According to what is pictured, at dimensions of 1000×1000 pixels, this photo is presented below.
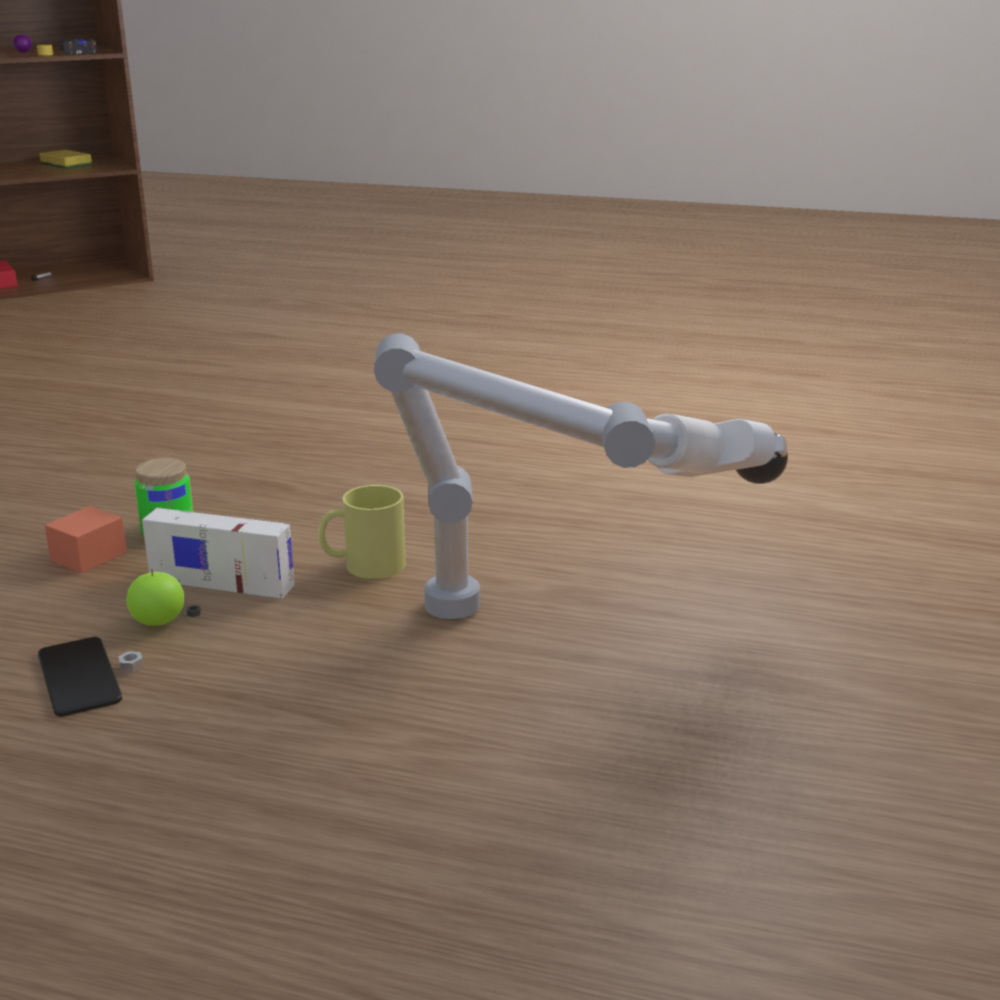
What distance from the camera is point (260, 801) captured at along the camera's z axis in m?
1.285

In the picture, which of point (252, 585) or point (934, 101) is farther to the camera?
point (934, 101)

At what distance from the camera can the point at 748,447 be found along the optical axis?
4.746 ft

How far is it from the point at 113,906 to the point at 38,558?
2.474 feet

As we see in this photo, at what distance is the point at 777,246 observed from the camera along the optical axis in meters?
3.485

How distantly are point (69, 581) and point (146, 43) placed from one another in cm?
321.5

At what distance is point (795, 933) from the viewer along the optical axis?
43.92 inches

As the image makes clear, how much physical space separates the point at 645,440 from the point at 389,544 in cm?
48.5

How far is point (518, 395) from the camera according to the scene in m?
1.415

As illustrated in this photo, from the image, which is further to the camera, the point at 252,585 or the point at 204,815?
the point at 252,585

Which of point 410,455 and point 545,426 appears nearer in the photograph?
point 545,426

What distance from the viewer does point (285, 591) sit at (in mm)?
1677

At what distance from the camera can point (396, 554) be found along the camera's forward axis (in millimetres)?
1723

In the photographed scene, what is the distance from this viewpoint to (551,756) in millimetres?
1354

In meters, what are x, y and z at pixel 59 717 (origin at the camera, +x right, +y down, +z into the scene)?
(-0.493, 0.243, 1.423)

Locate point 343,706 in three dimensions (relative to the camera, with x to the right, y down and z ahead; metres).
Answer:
(-0.177, 0.234, 1.441)

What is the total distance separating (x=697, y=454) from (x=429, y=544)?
1.692 ft
